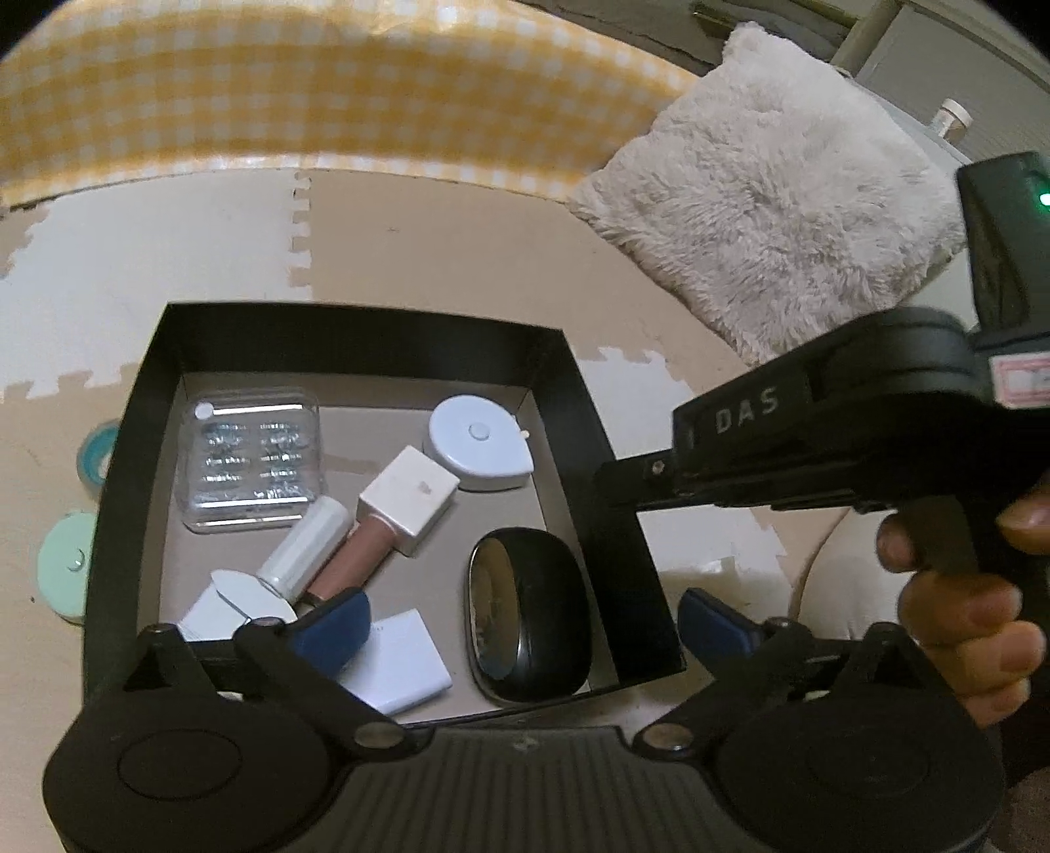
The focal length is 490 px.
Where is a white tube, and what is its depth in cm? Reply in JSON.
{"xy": [308, 540], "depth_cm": 17.8}
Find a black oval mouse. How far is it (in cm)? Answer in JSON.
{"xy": [531, 614], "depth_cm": 19.1}
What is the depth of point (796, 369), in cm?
9.1
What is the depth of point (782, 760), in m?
0.050
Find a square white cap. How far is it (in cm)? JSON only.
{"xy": [399, 506], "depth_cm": 20.7}
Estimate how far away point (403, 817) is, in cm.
4.5
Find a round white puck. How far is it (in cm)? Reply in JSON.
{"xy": [479, 443], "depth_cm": 24.8}
